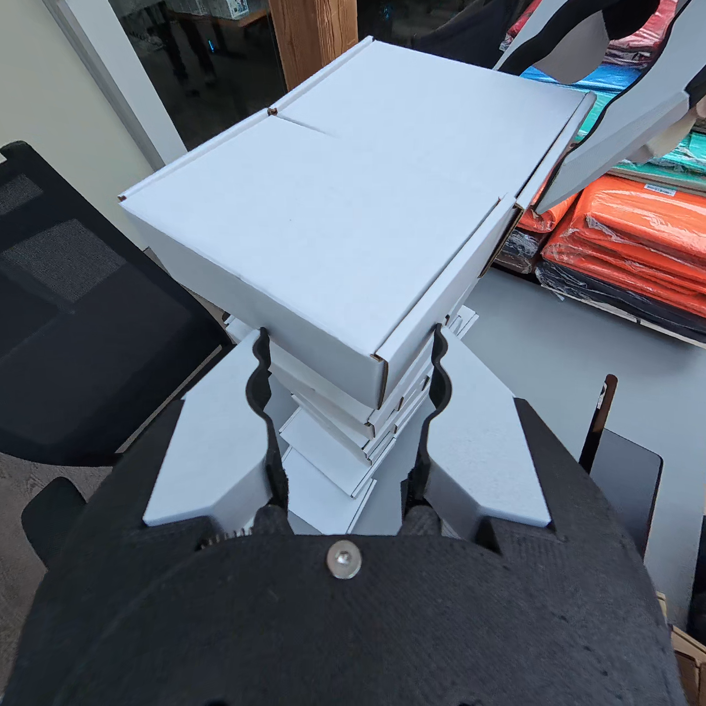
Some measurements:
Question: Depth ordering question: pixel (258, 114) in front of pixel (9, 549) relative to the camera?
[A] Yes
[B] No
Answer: A

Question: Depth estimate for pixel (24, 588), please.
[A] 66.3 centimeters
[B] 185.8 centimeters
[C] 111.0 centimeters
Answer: C

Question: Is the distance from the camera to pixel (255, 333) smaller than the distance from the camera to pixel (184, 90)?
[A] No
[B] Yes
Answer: B

